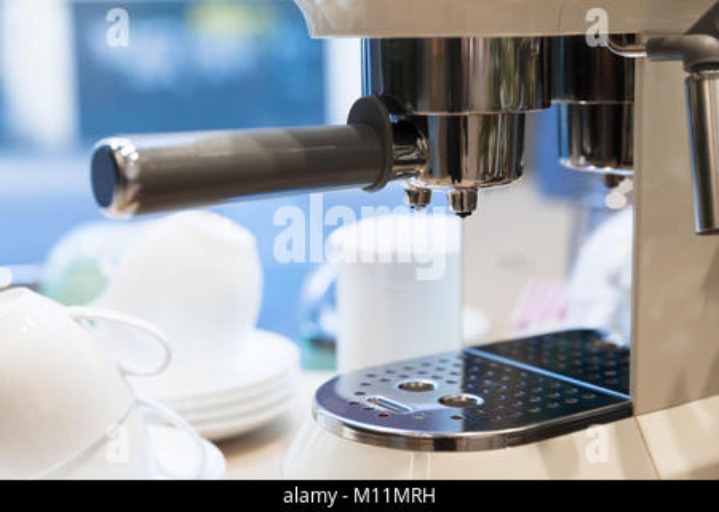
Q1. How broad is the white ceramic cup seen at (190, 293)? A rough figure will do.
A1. 93 mm.

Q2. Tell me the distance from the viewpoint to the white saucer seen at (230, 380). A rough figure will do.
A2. 844 mm.

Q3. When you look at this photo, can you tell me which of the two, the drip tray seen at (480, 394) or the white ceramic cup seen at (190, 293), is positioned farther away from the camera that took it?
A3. The white ceramic cup.

